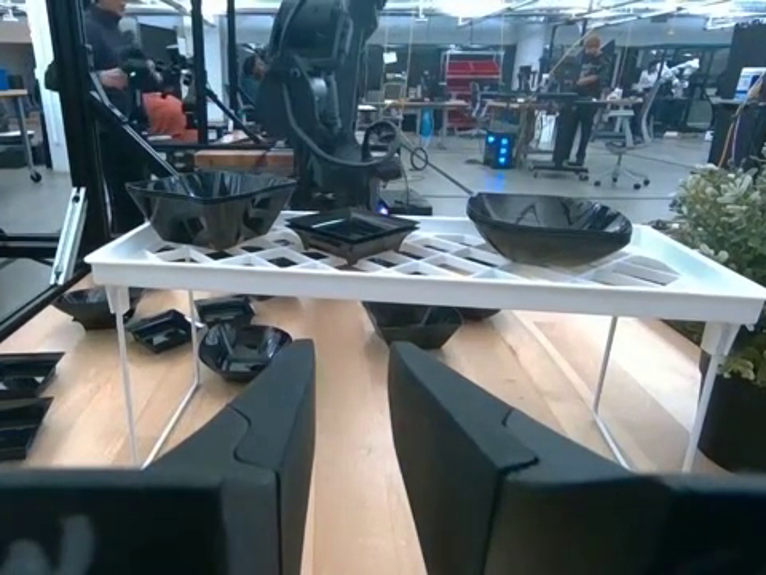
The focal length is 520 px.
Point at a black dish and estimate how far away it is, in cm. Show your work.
Location: (546, 230)
Edge pixels: (476, 225), (630, 235)
Apparent size = sqrt((630 - 476)**2 + (235 - 225)**2) = 154 px
Physical size ~ 8.0 cm
Depth = focal length * physical size / apparent size = 520 * 8.0 / 154 = 27.0 cm
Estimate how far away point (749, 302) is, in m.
0.24
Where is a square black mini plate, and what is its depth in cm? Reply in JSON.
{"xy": [16, 374], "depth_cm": 45.0}
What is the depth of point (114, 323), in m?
0.55
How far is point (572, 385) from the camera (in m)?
0.44
